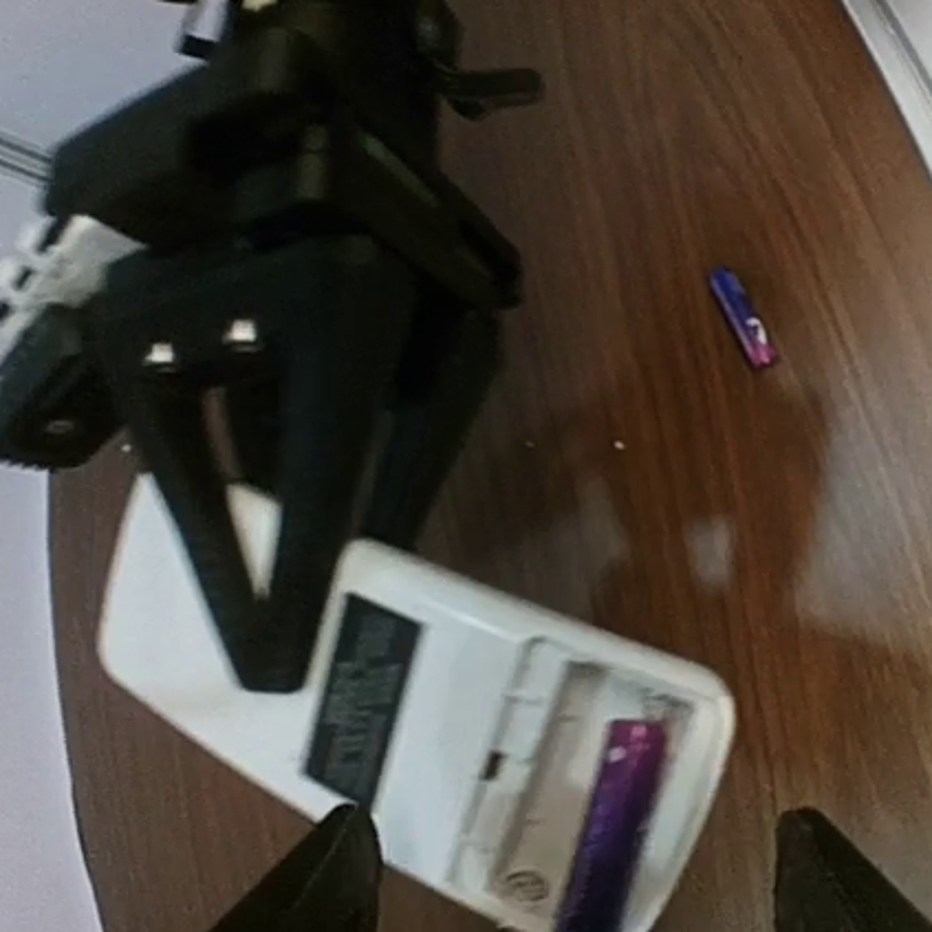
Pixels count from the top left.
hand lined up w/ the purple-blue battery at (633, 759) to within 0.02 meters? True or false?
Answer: True.
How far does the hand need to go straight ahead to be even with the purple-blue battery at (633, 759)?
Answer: Roughly 17 millimeters.
